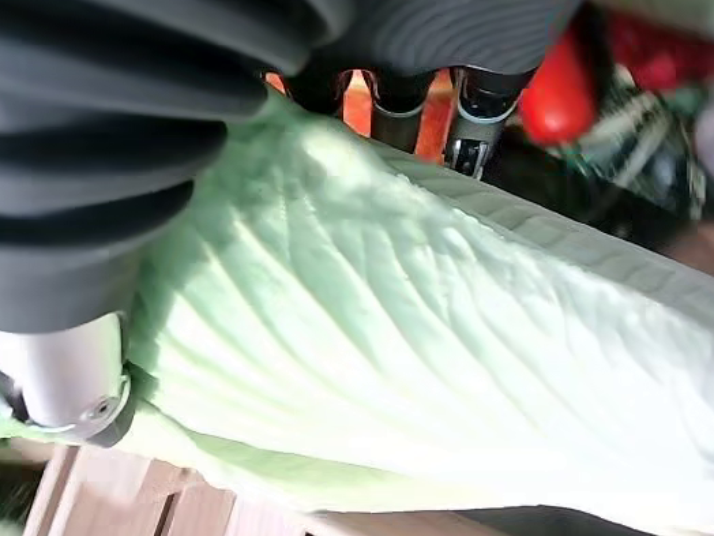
**Question:** please estimate depth for the point at (578,441)
[cm] Digits only.
**Answer:** 9.8

**Question:** Could you estimate how far the point at (500,352) is from the camera, in cm? Digits only.
**Answer:** 9.2

**Question:** Report the depth value at the point at (378,411). [cm] Digits only.
**Answer:** 9.6

**Question:** I'd like the distance from the camera to the point at (647,461). [cm] Digits only.
**Answer:** 9.8

**Question:** What's the z-distance of the point at (705,404) from the camera, in cm? Digits only.
**Answer:** 9.4

